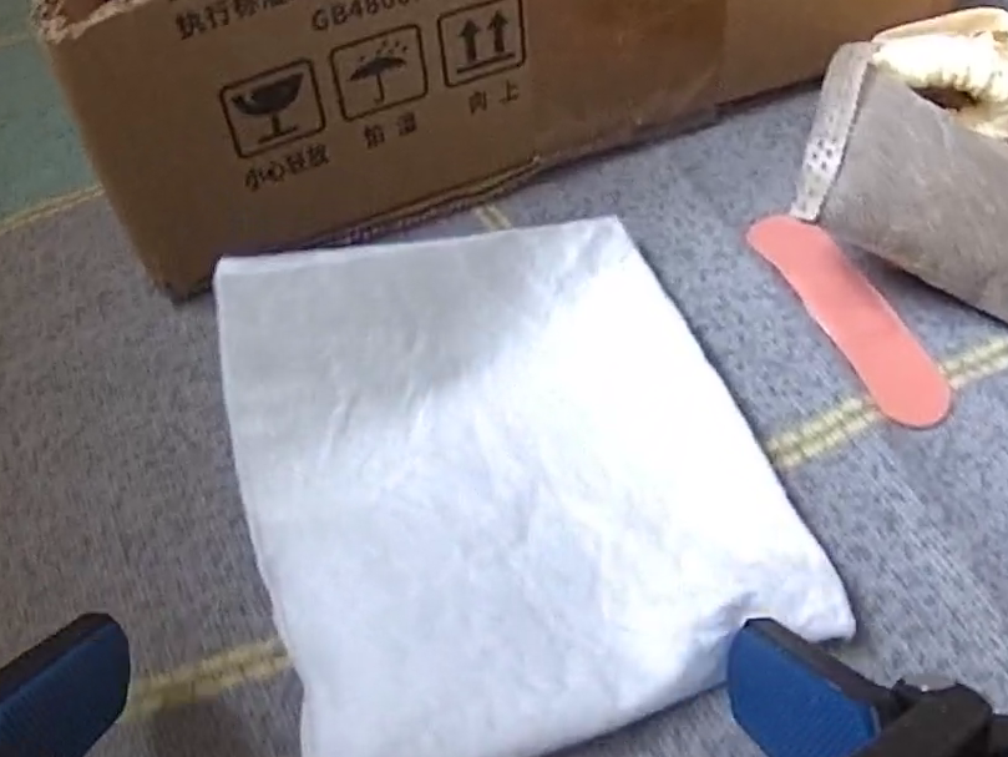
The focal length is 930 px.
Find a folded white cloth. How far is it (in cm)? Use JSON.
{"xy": [501, 489], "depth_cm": 17.1}
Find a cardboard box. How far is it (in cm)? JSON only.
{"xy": [562, 64], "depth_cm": 20.8}
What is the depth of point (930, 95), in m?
0.213
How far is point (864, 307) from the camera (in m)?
0.195
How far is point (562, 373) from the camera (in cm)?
18.3
